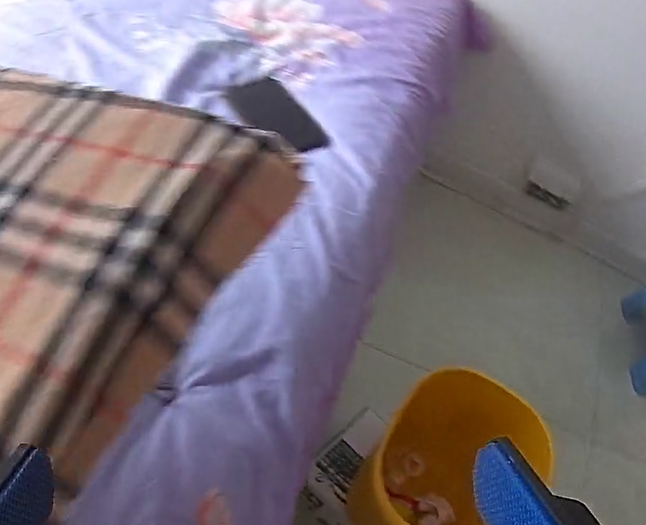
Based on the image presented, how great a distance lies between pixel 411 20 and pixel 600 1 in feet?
1.388

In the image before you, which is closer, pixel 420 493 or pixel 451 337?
pixel 420 493

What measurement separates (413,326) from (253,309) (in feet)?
2.147

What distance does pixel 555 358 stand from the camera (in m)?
1.089

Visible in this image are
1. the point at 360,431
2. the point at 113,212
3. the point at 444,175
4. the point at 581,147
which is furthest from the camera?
the point at 444,175

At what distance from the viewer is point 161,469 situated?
0.375 m

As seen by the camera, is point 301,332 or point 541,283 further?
point 541,283

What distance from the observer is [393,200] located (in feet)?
2.020

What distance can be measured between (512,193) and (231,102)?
862mm

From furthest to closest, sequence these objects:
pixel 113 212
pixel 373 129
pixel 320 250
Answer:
pixel 373 129 > pixel 320 250 > pixel 113 212

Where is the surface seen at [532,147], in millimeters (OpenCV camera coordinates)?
(500, -275, 1159)

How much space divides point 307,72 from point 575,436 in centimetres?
89.0

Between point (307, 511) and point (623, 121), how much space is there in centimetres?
103.5

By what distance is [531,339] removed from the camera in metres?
1.105

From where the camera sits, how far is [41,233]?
18.5cm

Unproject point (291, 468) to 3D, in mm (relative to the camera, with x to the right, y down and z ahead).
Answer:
(-25, 177, 427)

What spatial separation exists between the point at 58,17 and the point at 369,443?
87.6 cm

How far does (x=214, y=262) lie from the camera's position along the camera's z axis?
210 mm

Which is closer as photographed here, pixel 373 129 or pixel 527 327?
pixel 373 129

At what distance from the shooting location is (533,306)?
3.804 feet

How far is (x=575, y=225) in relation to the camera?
1263 millimetres

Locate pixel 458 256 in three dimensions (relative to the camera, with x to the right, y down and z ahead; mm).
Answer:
(316, -15, 1198)

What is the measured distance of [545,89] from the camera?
3.395ft
